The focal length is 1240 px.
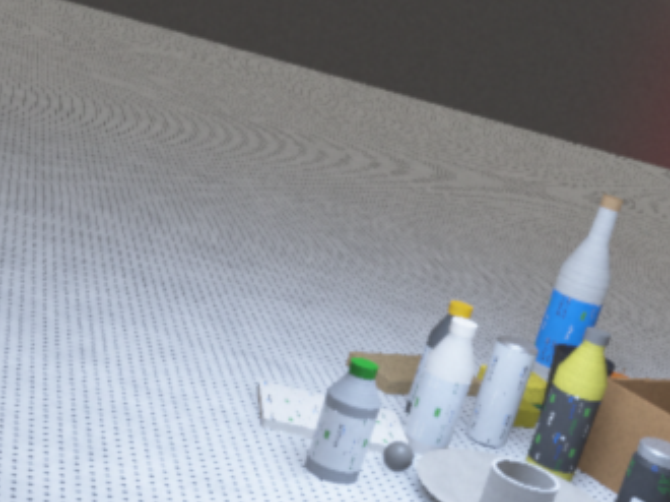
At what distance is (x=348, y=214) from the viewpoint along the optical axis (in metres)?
2.706

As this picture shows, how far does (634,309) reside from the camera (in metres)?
2.610

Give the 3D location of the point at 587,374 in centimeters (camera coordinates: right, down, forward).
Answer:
(29.5, 14.4, 143.4)

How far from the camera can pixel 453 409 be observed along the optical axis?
1.416 metres

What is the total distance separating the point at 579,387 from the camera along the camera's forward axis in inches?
56.44

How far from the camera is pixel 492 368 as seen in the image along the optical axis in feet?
4.931

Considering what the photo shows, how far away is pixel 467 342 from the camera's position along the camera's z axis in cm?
141.1

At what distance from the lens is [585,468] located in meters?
1.524

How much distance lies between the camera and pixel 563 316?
178.7cm

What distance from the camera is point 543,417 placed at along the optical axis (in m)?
1.467
